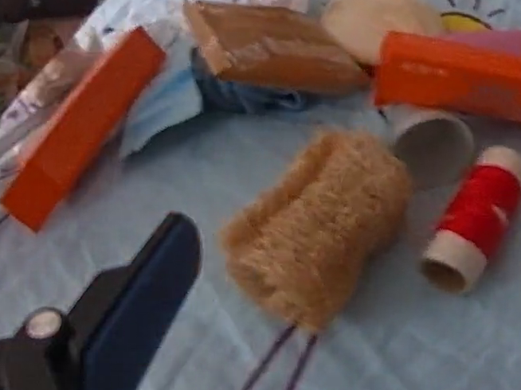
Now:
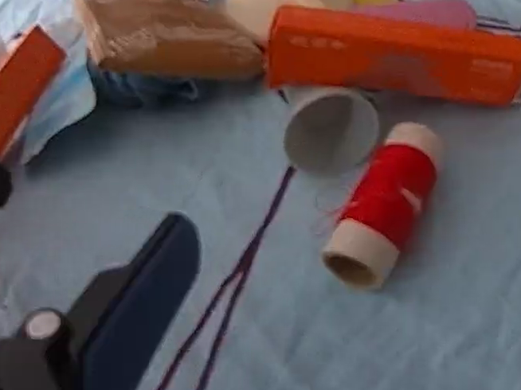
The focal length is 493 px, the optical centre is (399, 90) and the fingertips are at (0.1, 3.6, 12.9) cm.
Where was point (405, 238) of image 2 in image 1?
[492, 251]
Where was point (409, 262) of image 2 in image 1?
[495, 272]
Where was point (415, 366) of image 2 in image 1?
[492, 364]
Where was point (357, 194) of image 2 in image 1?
[452, 208]
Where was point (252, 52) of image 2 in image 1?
[353, 69]
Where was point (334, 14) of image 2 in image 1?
[436, 43]
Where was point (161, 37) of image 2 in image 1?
[271, 51]
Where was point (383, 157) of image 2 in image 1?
[477, 176]
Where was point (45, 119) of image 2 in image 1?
[147, 117]
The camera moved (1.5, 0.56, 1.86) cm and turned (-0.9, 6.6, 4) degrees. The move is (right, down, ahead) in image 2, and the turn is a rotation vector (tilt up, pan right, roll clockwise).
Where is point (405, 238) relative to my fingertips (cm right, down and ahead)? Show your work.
Same point in image 1: (492, 251)
Lens distortion: too large to triangulate
Estimated depth ~ 14.1 cm
Right of the camera ~ 0.2 cm
Down from the camera ~ 4.4 cm
Offset = (right, down, depth) - fingertips = (0.2, 4.4, 14.1) - (0.1, 3.6, 12.9) = (0.1, 0.8, 1.2) cm
Between the fingers? maybe
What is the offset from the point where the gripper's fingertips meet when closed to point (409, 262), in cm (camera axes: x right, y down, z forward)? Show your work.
Same point in image 1: (495, 272)
Lens distortion: too large to triangulate
Estimated depth ~ 14.6 cm
Right of the camera ~ 0.3 cm
Down from the camera ~ 5.3 cm
Offset = (right, down, depth) - fingertips = (0.3, 5.3, 14.6) - (0.1, 3.6, 12.9) = (0.2, 1.7, 1.7) cm
Between the fingers? no
